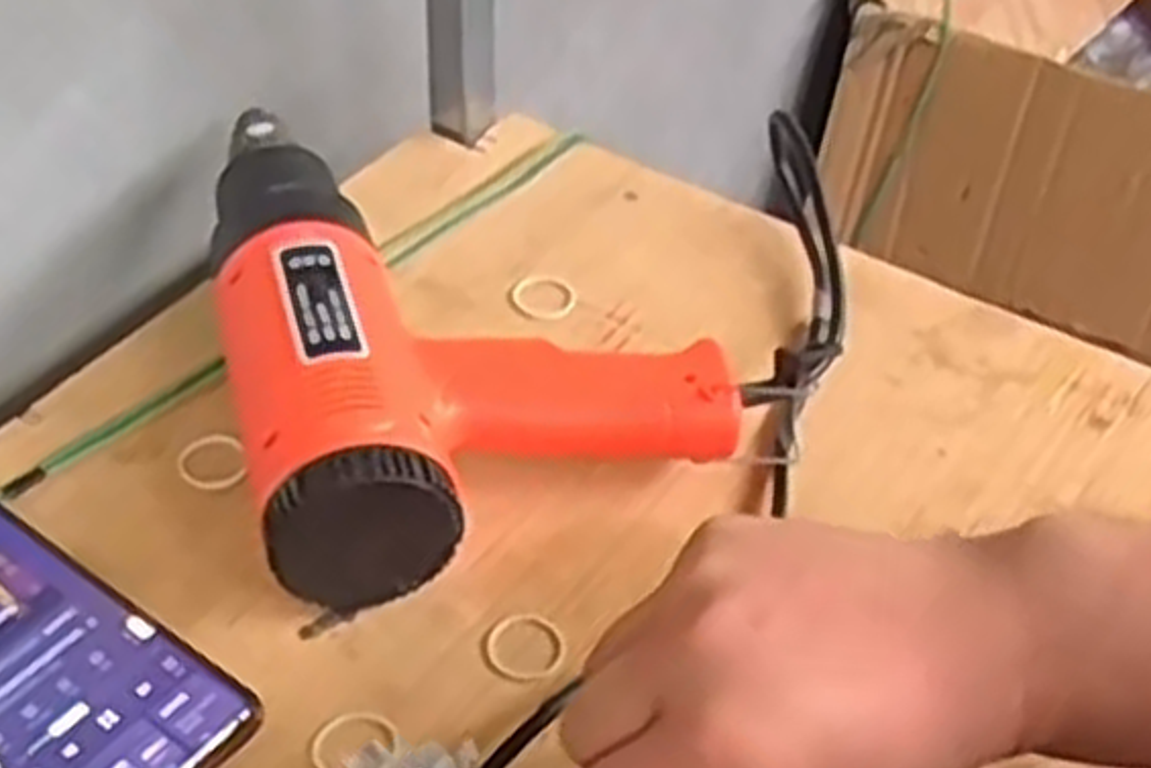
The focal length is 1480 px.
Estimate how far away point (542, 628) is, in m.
0.536
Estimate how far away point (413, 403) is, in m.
0.585
